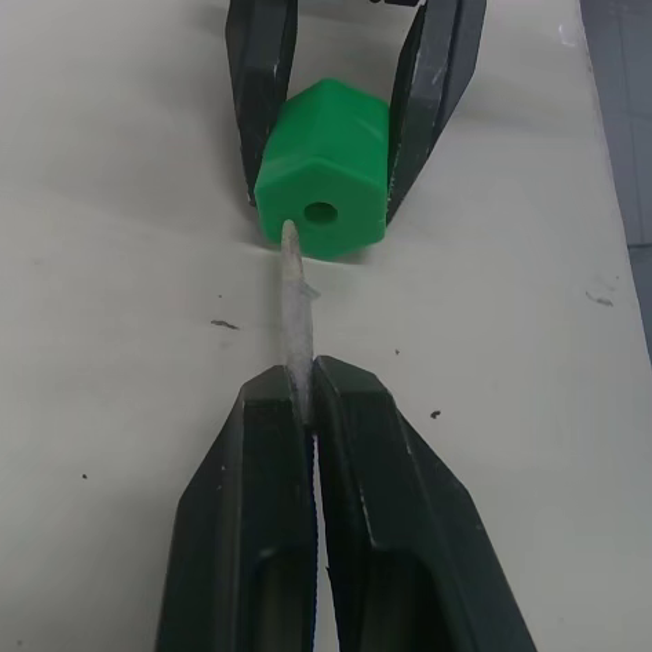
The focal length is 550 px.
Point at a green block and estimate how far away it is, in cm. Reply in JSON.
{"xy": [324, 166], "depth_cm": 10.5}
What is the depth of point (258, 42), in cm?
11.8
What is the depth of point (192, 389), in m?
0.11
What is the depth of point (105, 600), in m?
0.09
